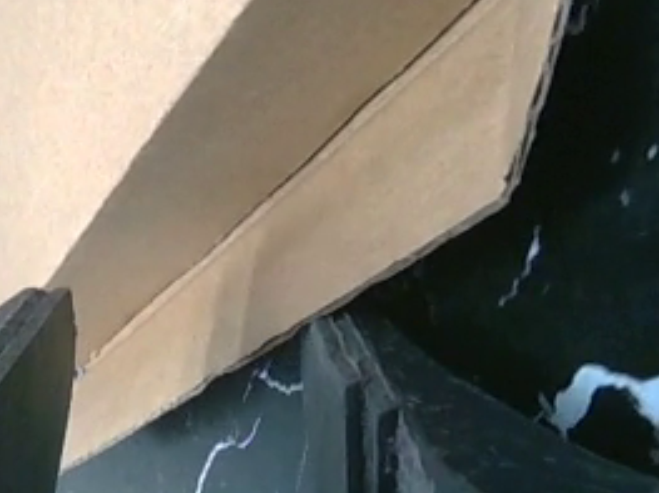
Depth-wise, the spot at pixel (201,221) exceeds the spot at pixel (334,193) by 0.026 m.
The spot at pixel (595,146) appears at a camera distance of 0.108 m.
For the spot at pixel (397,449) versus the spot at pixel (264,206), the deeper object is the spot at pixel (264,206).
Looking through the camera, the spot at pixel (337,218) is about 0.135 m away.
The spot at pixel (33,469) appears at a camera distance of 0.131 m.
